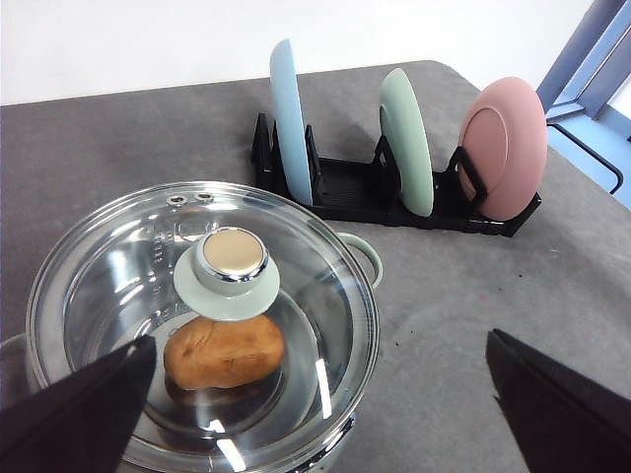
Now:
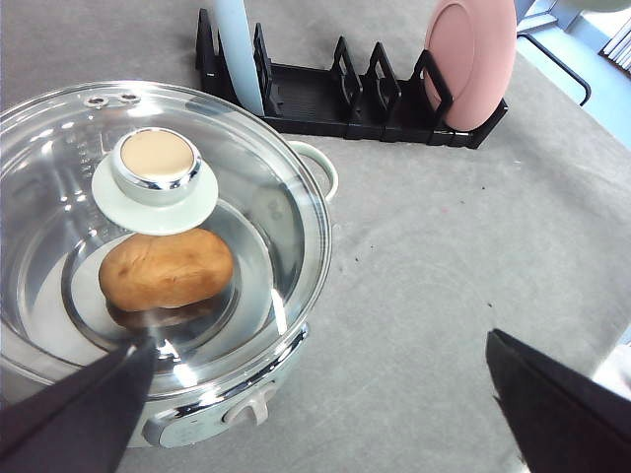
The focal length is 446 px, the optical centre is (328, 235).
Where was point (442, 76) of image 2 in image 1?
[476, 170]
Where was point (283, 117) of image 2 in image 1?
[328, 206]
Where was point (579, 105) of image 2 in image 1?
[610, 194]
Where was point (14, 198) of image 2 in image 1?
[98, 282]
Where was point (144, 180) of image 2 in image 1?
[220, 273]
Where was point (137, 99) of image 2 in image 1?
[211, 197]
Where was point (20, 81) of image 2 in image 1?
[99, 172]
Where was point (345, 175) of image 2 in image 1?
[385, 261]
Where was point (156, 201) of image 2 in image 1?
[226, 290]
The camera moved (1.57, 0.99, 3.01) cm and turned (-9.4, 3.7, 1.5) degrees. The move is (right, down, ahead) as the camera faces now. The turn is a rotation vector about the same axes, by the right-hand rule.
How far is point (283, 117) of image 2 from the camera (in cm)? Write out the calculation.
Match in image 1: (328, 206)
Lens distortion: small
Corrected for the turn = (328, 206) rotated by (9.4, -3.7, -1.5) degrees = (297, 131)
Shift in x = 297 - 283 = 14 px
Pixels from centre = 297 - 328 = -31 px
Depth = (focal length · move right - pixels from centre · move ahead) / shift = (446 · 1.57 - (-31) · 3.01) / 14 = (700.22 - (-93.31)) / 14 = 793.53 / 14 = 56.7 cm
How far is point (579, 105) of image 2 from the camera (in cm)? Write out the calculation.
Match in image 1: (610, 194)
Lens distortion: small
Corrected for the turn = (610, 194) rotated by (9.4, -3.7, -1.5) degrees = (577, 114)
Shift in y = 114 - 105 = 9 px, too small to triangulate
Estimated depth ≈ 86.0 cm
